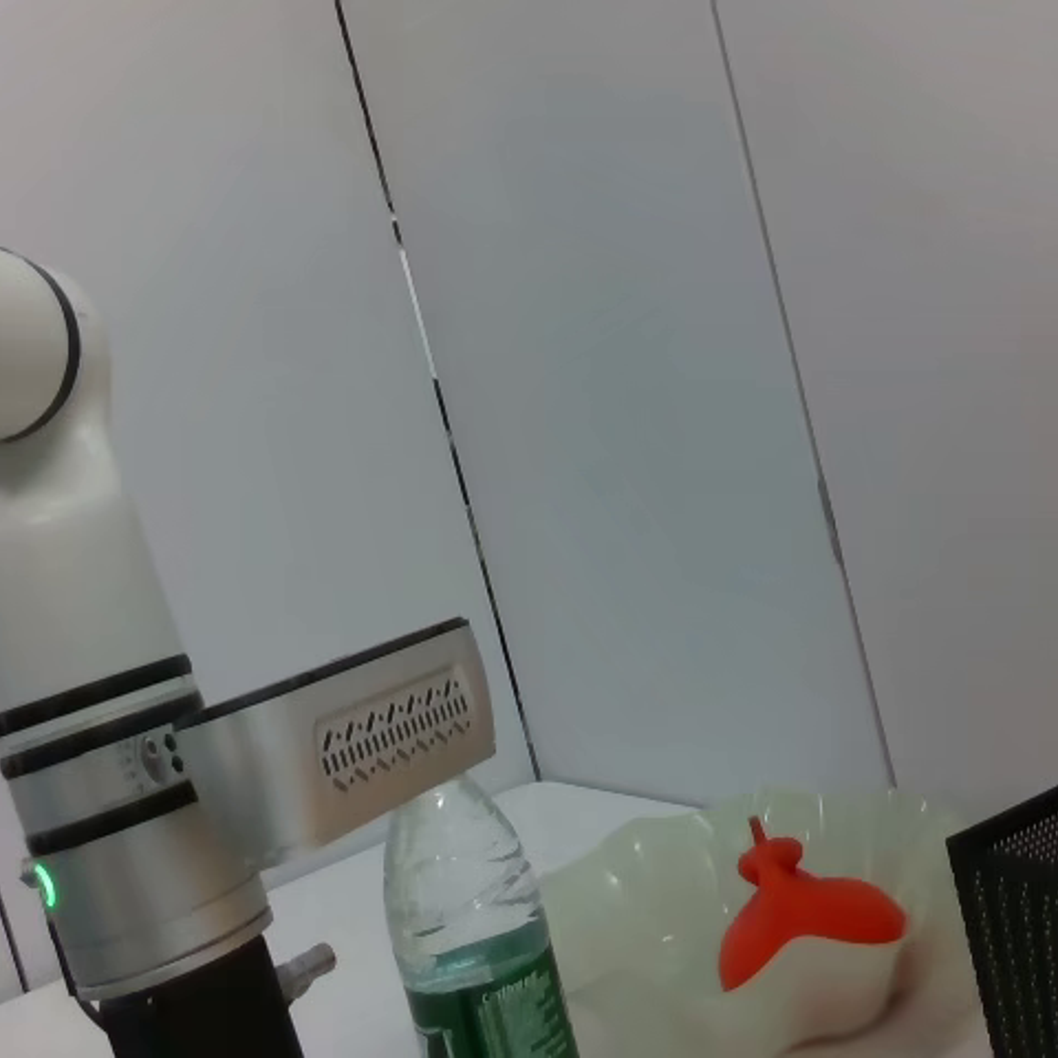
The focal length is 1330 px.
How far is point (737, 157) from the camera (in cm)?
71.8
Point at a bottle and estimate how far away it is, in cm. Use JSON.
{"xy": [479, 929], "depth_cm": 50.4}
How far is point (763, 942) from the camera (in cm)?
56.1
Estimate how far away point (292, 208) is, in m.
1.010
